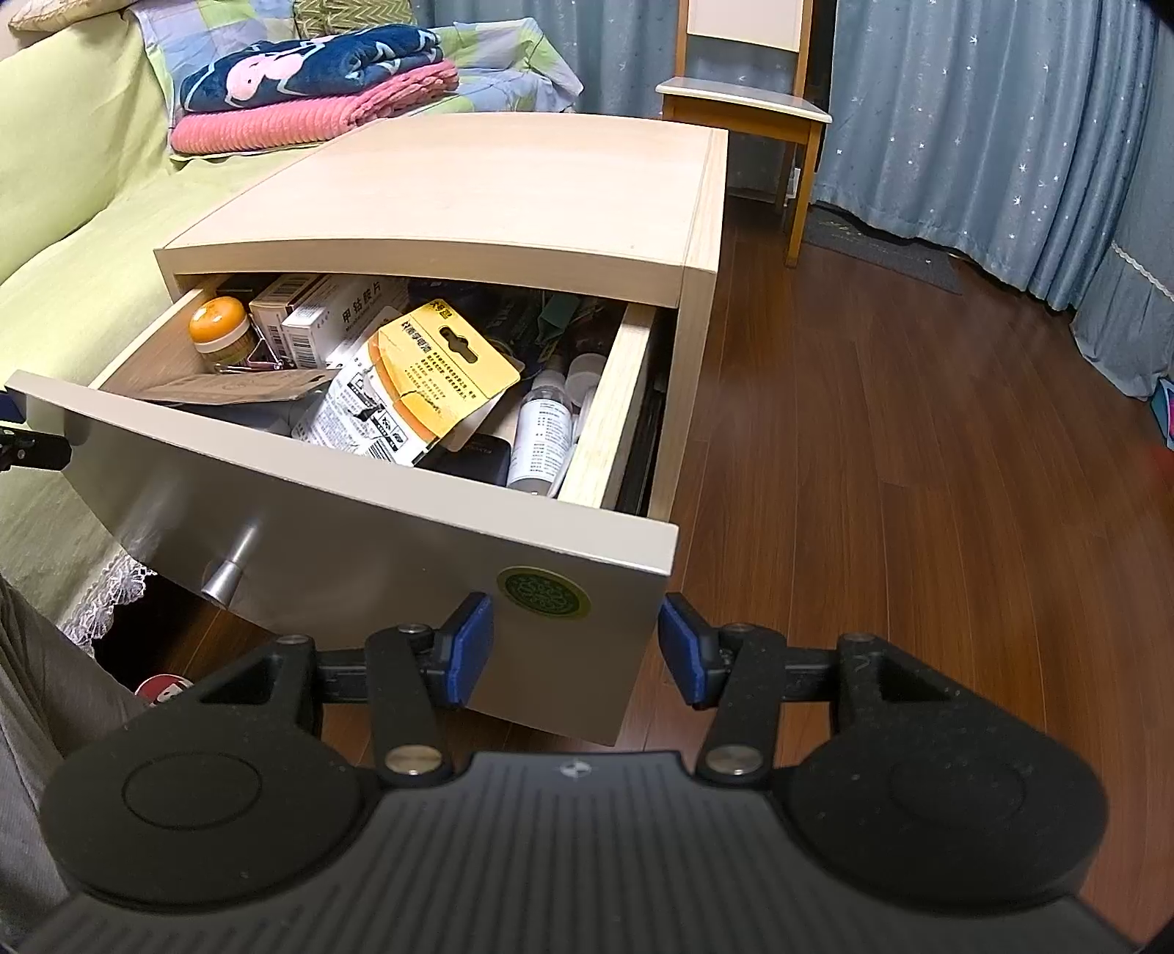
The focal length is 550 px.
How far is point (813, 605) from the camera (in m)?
0.628
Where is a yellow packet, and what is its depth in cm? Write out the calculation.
Location: (438, 369)
Endpoints: (391, 398), (478, 333)
Size in the image = sqrt((478 - 391)^2 + (398 - 333)^2) = 109 px
True size: about 5.5 cm
Distance from the camera = focal length * true size / size in the image = 550 * 5.5 / 109 = 27.8 cm
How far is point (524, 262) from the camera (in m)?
0.248
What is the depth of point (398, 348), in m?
0.260
